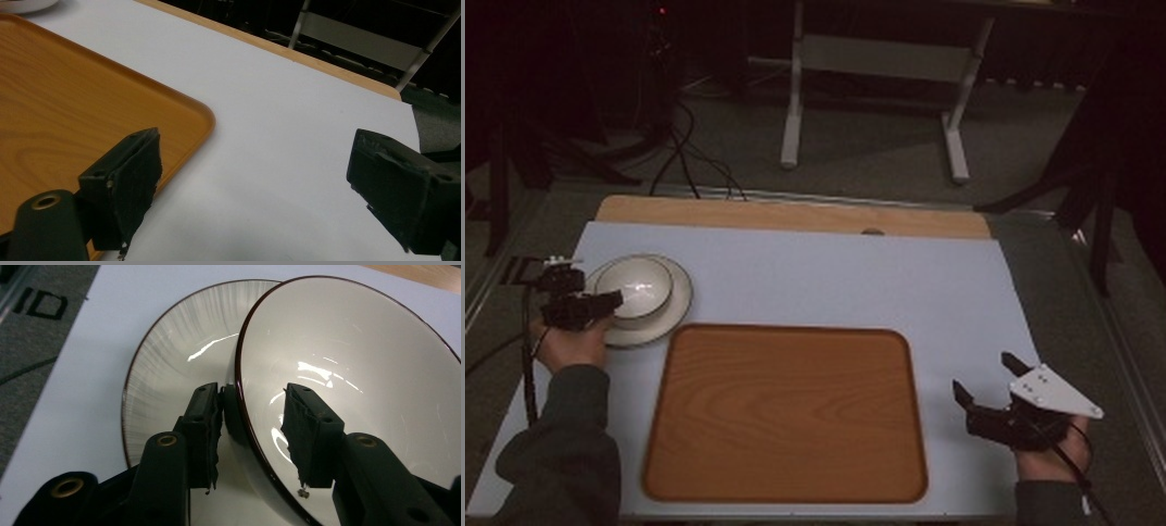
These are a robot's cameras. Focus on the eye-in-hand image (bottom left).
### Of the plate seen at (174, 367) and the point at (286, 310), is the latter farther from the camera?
no

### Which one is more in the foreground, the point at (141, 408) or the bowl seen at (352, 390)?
the point at (141, 408)

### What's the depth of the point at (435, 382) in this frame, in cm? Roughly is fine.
~12 centimeters

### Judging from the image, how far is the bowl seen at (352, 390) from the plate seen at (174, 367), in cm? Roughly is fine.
~11 centimeters

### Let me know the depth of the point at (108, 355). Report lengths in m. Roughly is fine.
~0.15 meters

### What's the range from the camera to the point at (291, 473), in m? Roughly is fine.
~0.14 meters

